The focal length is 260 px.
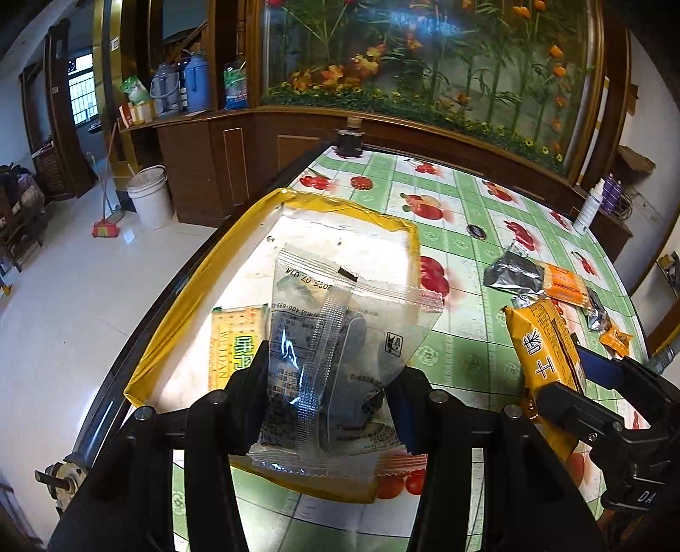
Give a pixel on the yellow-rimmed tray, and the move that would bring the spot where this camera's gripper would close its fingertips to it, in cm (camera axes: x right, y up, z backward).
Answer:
(187, 297), offset (-11.8, 1.9, -6.9)

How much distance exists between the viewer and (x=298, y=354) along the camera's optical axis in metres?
0.095

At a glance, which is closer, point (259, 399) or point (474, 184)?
point (259, 399)

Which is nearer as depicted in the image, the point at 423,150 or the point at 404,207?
the point at 404,207

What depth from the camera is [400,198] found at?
0.422m

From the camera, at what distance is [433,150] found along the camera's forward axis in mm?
1074

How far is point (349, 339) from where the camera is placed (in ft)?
0.302

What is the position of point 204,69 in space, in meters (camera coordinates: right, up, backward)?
(-0.666, 1.137, -0.958)

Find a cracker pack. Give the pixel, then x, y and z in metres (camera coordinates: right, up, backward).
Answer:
(231, 340), at (-0.077, -0.050, -0.197)

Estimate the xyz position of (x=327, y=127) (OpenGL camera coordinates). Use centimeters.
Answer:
(0.3, 73.5, -112.6)

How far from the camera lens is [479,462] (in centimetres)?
14.7

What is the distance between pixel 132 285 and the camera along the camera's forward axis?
118.8cm

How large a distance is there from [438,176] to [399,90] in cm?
82.9

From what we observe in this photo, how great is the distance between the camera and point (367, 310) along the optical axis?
9.6cm

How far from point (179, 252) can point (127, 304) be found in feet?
1.484

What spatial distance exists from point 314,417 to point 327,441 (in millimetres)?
14

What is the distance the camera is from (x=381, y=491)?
0.138 m

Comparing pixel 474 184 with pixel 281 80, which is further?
pixel 281 80

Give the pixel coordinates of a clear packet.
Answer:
(340, 340)

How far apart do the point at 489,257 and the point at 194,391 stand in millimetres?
396
